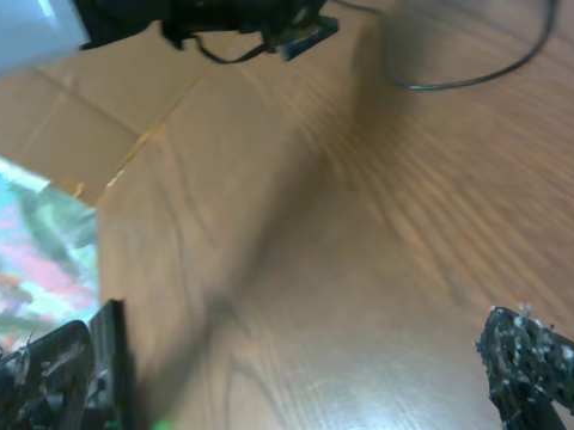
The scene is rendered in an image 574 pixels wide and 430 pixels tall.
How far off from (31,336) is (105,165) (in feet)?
1.902

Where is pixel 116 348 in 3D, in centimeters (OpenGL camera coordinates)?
(-23.8, -18.6, -53.4)

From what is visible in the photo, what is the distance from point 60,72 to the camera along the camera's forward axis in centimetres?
71.0

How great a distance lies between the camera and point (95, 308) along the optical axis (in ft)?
3.529

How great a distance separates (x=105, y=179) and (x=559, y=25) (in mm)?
840

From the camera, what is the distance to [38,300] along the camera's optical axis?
99.3 cm

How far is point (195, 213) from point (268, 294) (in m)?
0.222

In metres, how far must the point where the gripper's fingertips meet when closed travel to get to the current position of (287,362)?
0.296

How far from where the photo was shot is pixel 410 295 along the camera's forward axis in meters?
0.323

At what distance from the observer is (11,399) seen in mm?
67

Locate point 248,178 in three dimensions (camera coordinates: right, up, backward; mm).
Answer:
(-54, 51, -540)

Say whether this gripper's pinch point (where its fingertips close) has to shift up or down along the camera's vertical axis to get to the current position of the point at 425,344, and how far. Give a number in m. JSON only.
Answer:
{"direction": "down", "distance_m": 0.065}

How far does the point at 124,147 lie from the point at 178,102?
0.157m

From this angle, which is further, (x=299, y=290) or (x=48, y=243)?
(x=48, y=243)

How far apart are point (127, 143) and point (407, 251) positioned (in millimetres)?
699

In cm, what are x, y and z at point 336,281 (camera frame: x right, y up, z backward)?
(4.7, -6.4, -37.5)

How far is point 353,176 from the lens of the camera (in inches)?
16.49

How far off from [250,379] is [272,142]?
0.307 m

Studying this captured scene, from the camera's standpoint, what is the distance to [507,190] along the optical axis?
0.310 metres

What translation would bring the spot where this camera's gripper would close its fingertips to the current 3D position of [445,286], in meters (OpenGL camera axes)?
(0.128, -0.022, -0.214)

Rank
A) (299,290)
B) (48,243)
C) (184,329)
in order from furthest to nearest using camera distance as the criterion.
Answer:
(48,243)
(184,329)
(299,290)

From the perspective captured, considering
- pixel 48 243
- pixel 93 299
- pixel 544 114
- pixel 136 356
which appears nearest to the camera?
pixel 544 114

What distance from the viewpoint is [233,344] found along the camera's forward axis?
0.425m

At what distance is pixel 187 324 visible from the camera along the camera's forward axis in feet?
1.605

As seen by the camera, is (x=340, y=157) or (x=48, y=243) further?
(x=48, y=243)

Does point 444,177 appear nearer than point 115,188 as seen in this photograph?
Yes

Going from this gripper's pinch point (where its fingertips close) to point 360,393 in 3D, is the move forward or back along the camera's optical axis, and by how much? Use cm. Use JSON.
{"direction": "forward", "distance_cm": 22.0}
